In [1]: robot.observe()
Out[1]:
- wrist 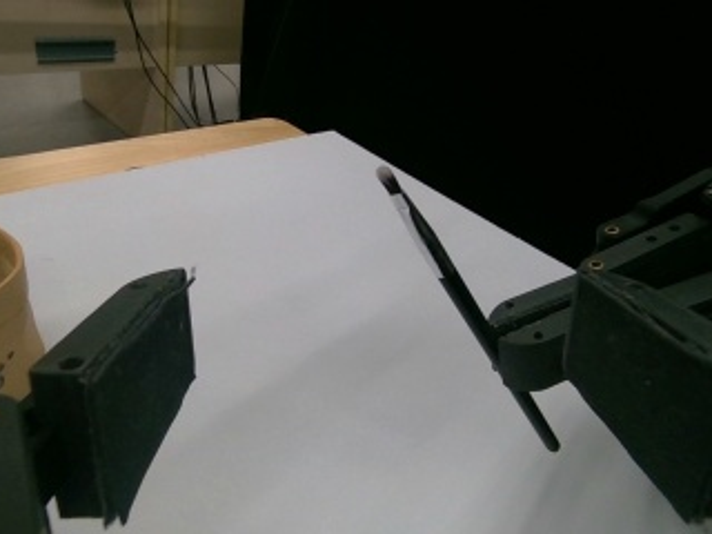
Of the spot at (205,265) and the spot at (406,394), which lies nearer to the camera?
spot at (406,394)
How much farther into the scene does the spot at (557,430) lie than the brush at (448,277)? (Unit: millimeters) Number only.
170
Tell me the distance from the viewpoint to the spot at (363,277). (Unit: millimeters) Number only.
392
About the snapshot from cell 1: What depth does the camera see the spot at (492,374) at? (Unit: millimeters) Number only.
339
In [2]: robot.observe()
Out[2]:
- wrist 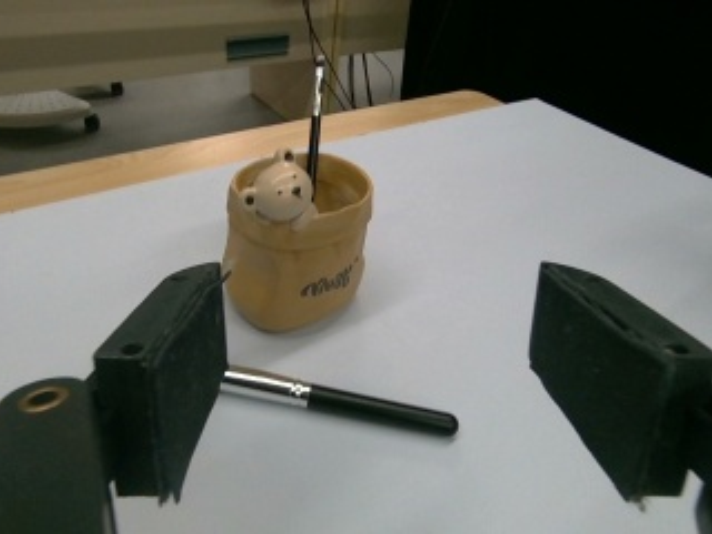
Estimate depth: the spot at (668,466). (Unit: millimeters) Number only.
73
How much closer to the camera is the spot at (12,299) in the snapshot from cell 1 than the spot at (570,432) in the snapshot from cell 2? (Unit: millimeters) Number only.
51
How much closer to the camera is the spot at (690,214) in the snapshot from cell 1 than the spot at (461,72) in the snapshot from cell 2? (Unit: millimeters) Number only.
1335
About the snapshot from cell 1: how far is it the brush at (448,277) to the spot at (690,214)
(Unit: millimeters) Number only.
110
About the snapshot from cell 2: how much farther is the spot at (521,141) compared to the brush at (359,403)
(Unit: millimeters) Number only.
295
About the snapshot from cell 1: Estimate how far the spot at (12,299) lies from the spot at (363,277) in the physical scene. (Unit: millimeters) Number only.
247
